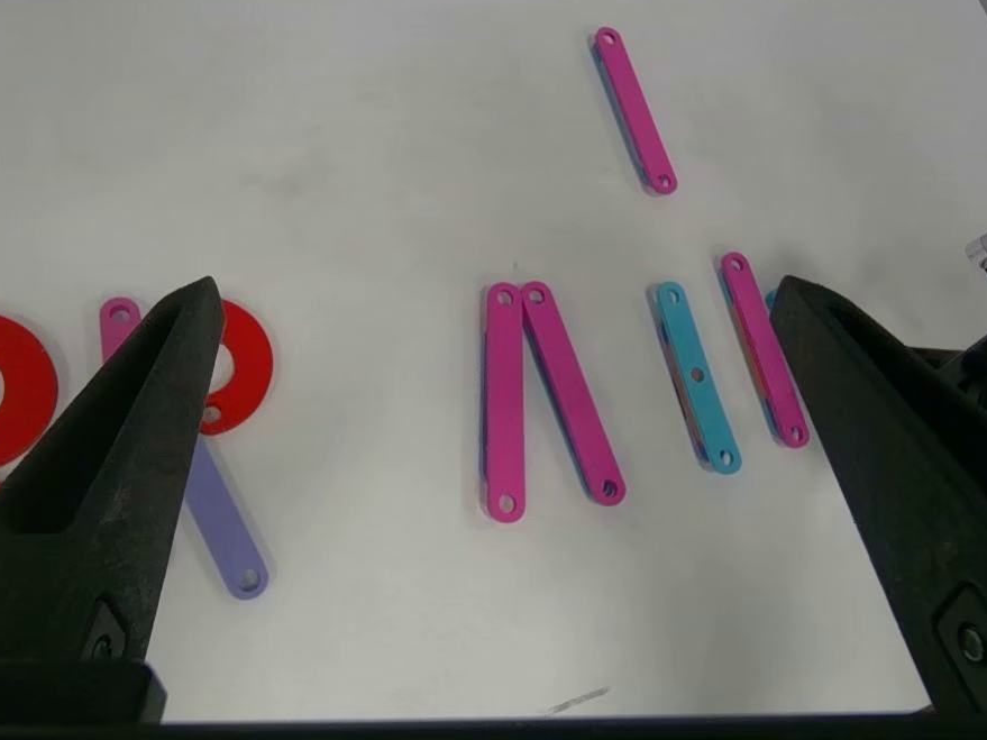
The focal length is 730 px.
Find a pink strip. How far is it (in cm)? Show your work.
Pixel: (751, 300)
Endpoints: (731, 253), (797, 447)
Size in pixels = sqrt((797 - 731)**2 + (447 - 253)**2) = 205 px
Real size ~ 12.8 cm
Depth = focal length * real size / size in pixels = 730 * 12.8 / 205 = 45.6 cm
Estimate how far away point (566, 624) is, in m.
0.360
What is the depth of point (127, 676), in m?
0.060
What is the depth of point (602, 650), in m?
0.362
